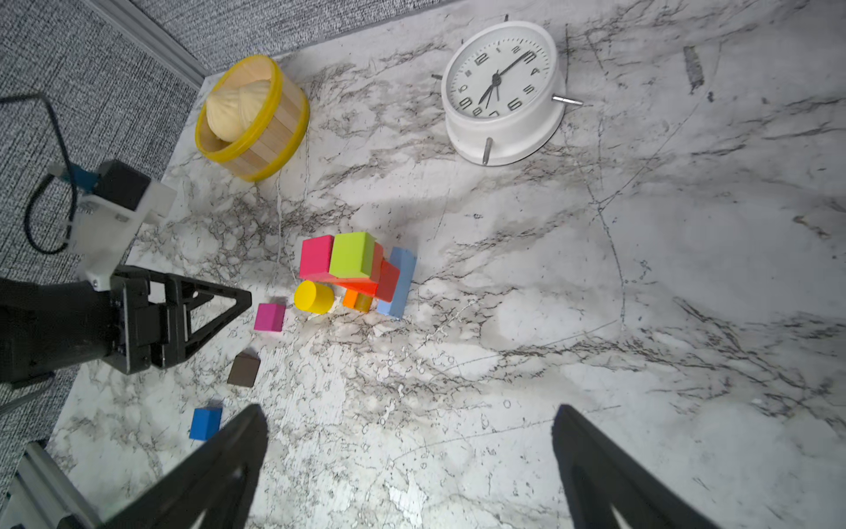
<question>With a dark bar growing down from the image's top, would the white alarm clock at 503,80 stay uncovered longer than the yellow cylinder at 313,296?</question>
<answer>No</answer>
<question>If the white alarm clock at 503,80's image x-coordinate (increasing rightward) were mistakenly reported using the green cube at 350,265's, would the value be too large or too small?</question>
<answer>Too small</answer>
<question>In a coordinate system for this image where y increases upward, would the pink cube at 315,258 get a higher y value than the white alarm clock at 503,80?</question>
<answer>No</answer>
<question>From the camera's view, which way, left or right, would the green cube at 350,265 need to slide to meet the gripper?</question>
<answer>Right</answer>
<question>Would a sideways shift to the camera's left take the gripper toward or away from the pink cube at 315,258?</question>
<answer>Toward</answer>
